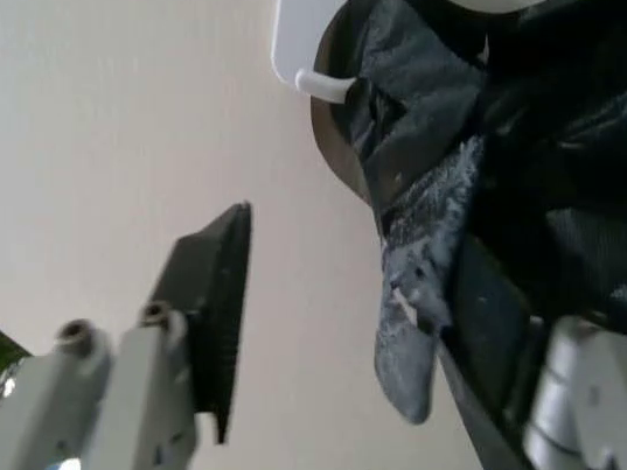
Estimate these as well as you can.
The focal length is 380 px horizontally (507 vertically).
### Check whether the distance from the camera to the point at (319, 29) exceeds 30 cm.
No

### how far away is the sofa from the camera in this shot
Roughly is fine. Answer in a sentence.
I'd need a view that shows the sofa, and this one doesn't.

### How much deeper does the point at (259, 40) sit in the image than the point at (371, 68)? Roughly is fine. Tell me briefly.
My estimate is 4 cm.

